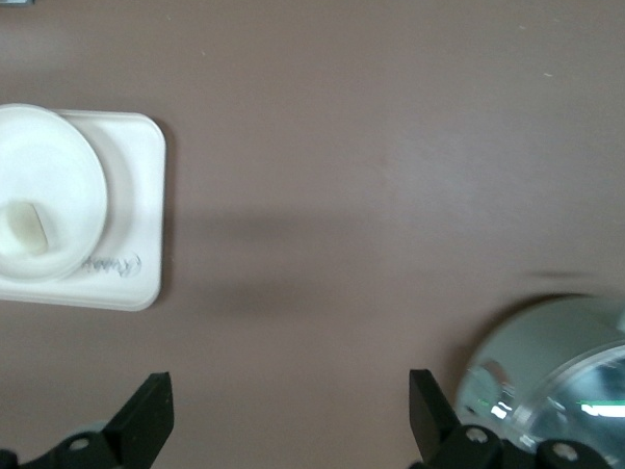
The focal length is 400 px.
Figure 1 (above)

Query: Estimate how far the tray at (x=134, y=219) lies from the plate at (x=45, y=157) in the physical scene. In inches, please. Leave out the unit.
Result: 5.1
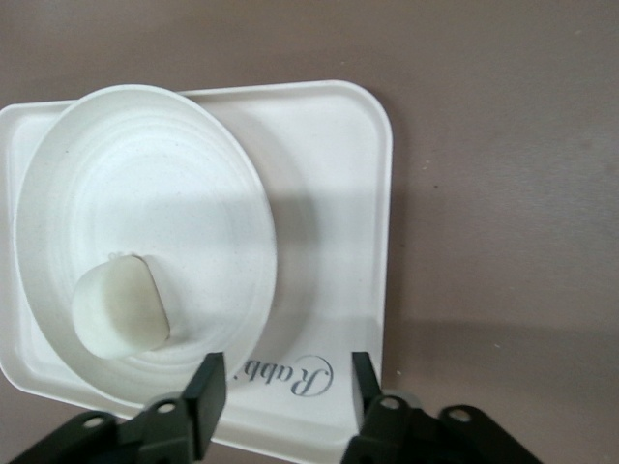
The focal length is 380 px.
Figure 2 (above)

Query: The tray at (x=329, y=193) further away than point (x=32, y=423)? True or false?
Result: false
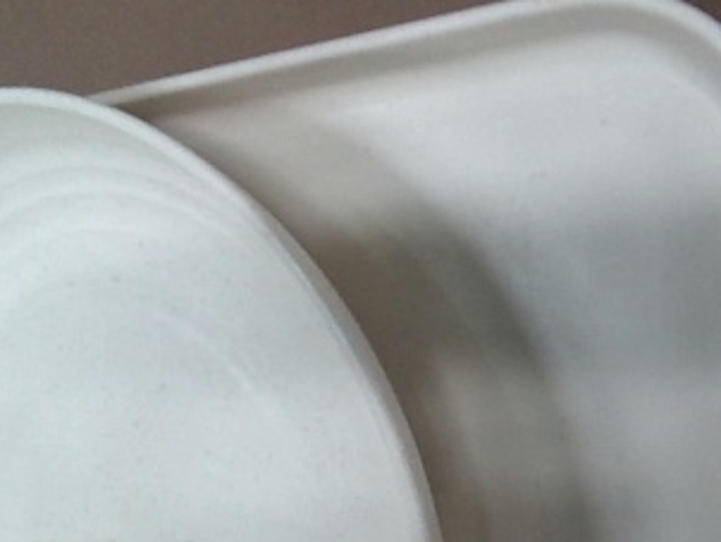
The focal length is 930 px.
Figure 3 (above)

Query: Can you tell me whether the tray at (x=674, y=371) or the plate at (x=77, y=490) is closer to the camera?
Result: tray
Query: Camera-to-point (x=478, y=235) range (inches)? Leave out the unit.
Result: 6.6
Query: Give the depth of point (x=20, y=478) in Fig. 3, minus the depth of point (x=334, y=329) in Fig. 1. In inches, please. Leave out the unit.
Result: -8.7
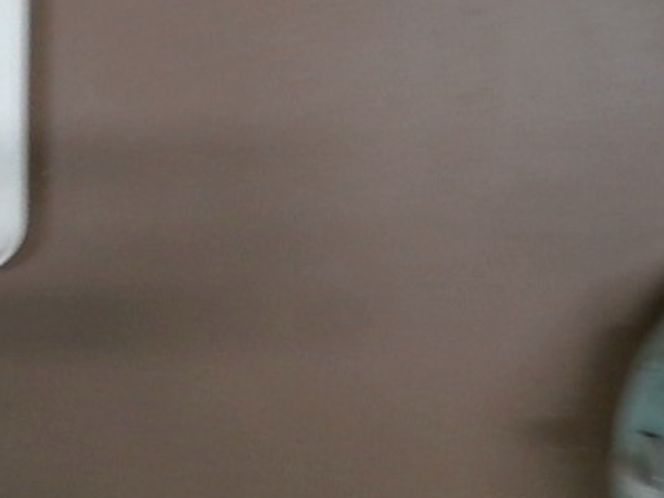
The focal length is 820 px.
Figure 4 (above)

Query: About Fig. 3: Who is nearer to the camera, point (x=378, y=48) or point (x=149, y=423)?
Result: point (x=378, y=48)
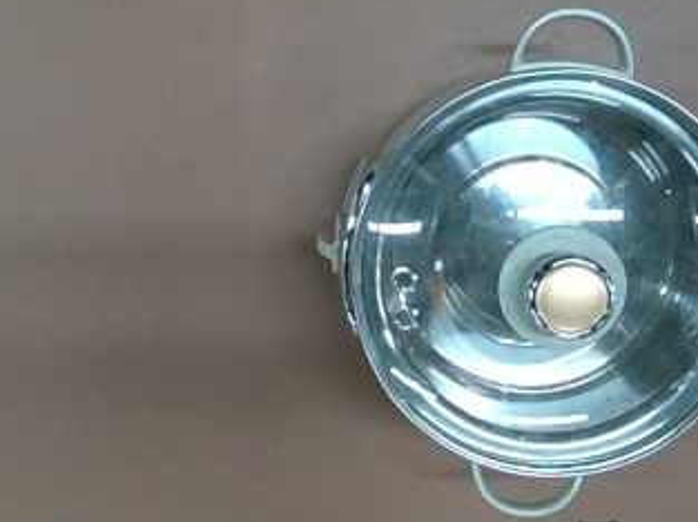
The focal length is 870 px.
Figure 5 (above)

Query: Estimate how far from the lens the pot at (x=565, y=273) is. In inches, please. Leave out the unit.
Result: 17.8
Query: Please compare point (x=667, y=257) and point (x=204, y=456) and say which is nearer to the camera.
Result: point (x=667, y=257)
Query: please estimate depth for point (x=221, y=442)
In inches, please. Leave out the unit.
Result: 26.3
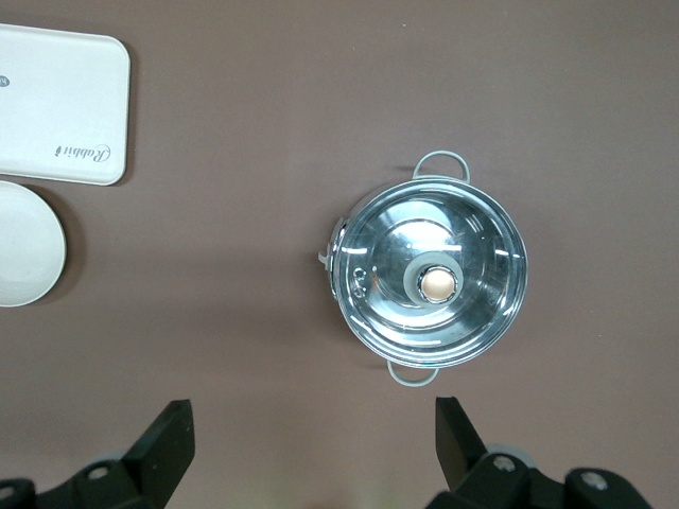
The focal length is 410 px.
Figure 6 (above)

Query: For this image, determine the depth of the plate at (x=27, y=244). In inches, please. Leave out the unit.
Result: 25.6
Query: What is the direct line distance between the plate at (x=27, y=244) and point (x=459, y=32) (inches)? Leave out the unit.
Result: 29.5
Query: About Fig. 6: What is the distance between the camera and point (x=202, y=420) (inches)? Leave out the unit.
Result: 27.1
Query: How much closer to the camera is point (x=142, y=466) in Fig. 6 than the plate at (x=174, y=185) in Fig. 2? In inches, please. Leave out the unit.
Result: 5.2
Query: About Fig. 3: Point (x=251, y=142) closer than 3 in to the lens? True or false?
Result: false
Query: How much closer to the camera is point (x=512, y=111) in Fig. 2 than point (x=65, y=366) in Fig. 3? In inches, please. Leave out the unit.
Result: 1.2
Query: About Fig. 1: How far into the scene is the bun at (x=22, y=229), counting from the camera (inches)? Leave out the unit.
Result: 17.3
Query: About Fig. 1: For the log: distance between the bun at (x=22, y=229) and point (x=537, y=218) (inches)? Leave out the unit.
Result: 21.9
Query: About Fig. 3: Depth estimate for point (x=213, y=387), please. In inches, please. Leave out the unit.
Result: 7.7
